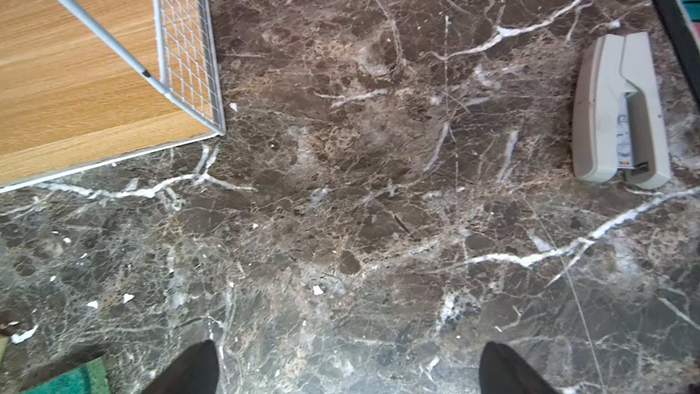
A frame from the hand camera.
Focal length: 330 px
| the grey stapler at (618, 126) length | 0.09 meters |
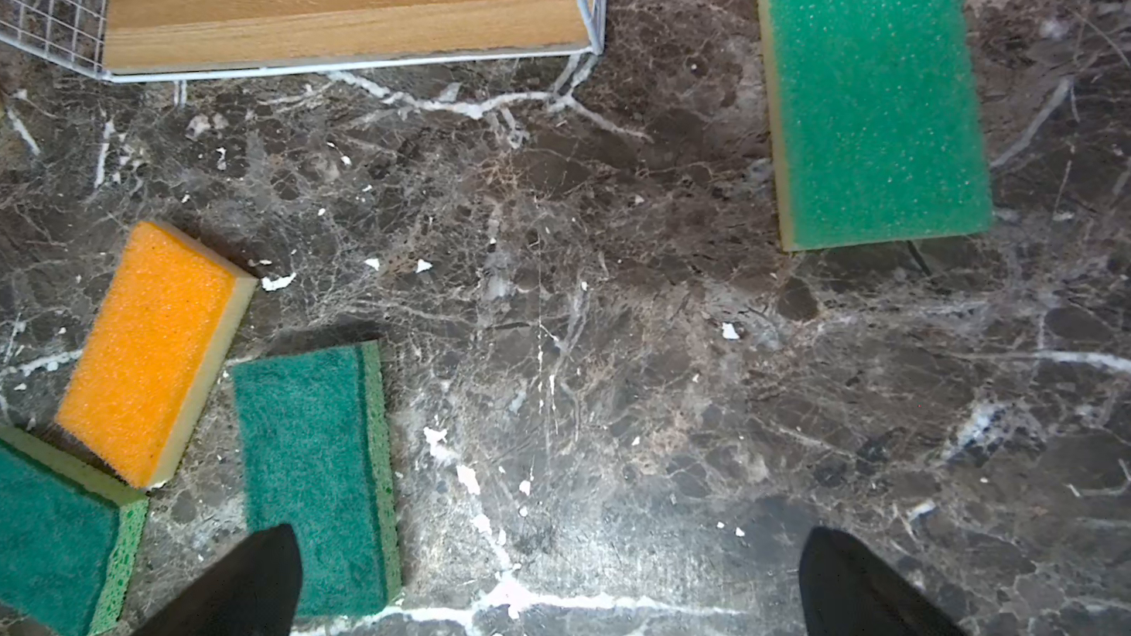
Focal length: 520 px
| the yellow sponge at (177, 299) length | 0.12 meters |
